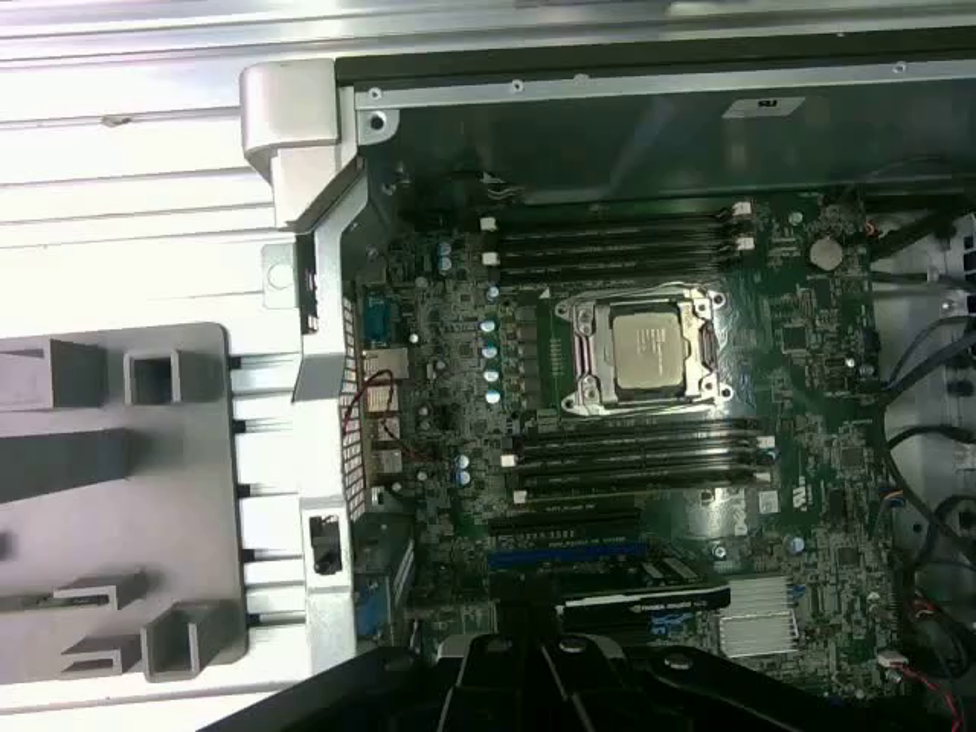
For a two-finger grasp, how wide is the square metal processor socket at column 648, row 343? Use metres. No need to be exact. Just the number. 0.04
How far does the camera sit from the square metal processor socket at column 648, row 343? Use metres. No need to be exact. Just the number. 0.35
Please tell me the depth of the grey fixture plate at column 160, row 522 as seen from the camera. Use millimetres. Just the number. 362
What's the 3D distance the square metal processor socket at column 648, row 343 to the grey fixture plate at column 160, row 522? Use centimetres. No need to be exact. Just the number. 31
